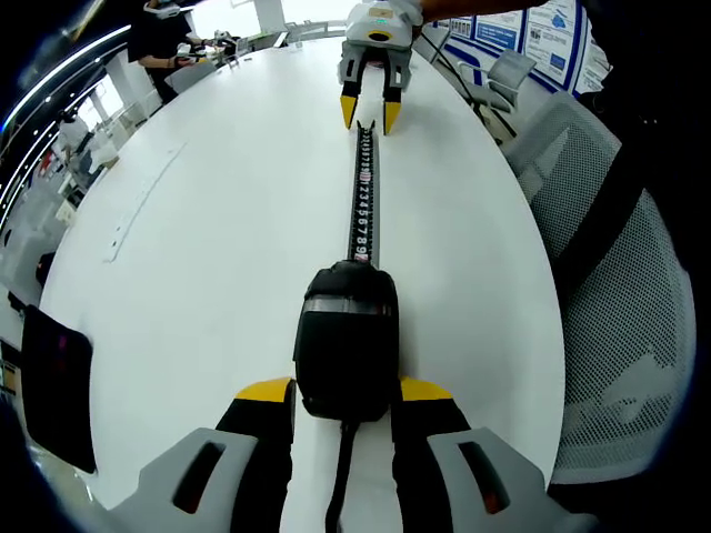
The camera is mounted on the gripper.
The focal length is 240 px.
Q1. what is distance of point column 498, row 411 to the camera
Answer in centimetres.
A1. ~13.4 centimetres

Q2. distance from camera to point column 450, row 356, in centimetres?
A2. ~15.9 centimetres

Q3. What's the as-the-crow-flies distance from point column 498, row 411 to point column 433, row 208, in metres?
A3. ~0.201 metres

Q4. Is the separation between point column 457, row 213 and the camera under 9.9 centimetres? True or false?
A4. False

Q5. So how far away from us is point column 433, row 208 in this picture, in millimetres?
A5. ~223 millimetres

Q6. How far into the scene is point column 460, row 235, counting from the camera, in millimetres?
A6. ~207 millimetres

